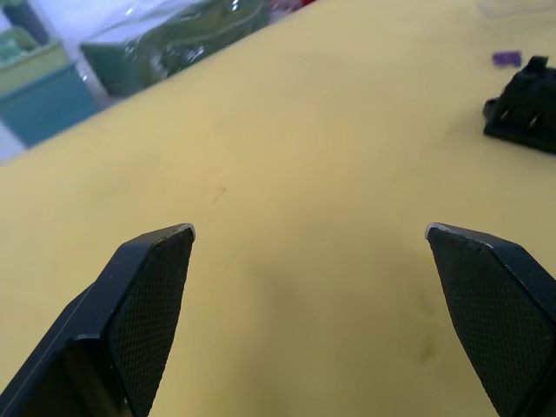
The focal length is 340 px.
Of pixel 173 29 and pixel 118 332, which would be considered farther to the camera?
pixel 173 29

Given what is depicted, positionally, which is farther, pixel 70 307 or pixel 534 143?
pixel 534 143

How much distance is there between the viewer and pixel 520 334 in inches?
2.45

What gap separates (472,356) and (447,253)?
25 millimetres

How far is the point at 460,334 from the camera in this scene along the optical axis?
3.23 inches

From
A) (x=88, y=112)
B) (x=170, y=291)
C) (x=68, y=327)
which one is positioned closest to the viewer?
(x=68, y=327)

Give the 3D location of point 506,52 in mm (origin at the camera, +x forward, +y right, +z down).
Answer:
(269, 184, -120)

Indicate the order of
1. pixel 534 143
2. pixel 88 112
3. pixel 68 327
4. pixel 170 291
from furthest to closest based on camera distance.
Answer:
pixel 88 112 → pixel 534 143 → pixel 170 291 → pixel 68 327

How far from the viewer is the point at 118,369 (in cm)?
5.9

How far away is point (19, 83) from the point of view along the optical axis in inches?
12.67

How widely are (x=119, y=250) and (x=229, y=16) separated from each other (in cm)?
43.6

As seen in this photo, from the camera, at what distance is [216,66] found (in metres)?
0.40

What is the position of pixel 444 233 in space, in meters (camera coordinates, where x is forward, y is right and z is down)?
(0.091, 0.045, 0.008)

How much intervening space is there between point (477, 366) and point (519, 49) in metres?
0.29

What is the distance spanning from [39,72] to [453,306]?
396 millimetres

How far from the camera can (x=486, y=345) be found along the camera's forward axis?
0.07 m

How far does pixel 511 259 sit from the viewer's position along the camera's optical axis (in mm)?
71

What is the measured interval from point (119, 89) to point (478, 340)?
0.44 meters

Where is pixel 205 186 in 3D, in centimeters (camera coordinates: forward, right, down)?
(23.4, -4.8, -1.2)

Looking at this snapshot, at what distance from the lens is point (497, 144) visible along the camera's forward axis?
20.2cm

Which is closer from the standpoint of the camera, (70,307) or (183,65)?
(70,307)

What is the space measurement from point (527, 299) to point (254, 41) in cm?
43.8

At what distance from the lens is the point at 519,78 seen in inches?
7.48
